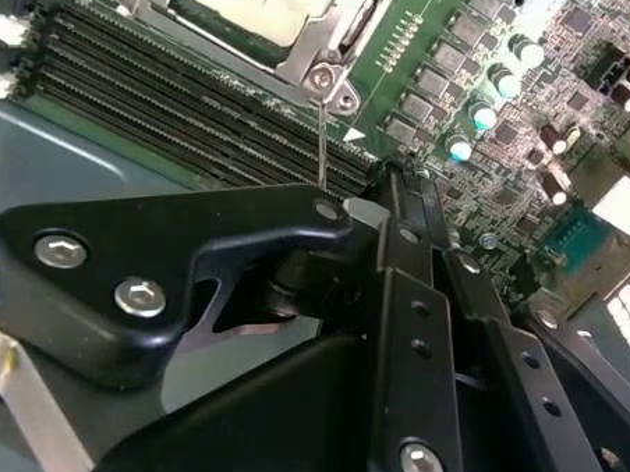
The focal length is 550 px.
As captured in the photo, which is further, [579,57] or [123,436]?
[579,57]

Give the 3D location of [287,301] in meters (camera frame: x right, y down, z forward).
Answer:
(-0.005, 0.013, 0.112)

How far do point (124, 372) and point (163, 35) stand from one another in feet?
0.494

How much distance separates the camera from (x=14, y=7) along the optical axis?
17.8cm

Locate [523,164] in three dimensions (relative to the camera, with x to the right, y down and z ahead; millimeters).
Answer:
(82, -28, 211)

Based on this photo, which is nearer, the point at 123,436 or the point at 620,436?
the point at 123,436

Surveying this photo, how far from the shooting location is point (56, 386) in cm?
7.3

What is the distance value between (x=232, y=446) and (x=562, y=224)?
0.195m

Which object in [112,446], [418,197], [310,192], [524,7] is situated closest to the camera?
[112,446]

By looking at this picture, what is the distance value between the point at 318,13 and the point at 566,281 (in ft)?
0.476

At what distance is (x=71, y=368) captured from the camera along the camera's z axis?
0.075 metres

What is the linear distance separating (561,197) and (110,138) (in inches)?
6.84

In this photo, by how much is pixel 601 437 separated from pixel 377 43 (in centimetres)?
14.5

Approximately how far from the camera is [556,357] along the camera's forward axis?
0.350ft

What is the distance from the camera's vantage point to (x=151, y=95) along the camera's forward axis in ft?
0.676

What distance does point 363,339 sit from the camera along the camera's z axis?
9.2 centimetres

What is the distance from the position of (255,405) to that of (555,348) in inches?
2.60

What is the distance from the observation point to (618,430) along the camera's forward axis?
0.310 ft

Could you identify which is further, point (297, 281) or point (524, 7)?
point (524, 7)

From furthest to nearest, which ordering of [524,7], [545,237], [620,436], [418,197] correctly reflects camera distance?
[545,237], [524,7], [418,197], [620,436]

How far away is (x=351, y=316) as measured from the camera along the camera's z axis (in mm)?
106

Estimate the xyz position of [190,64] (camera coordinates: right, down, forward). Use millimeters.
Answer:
(-44, -61, 199)

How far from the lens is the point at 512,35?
18.6 cm
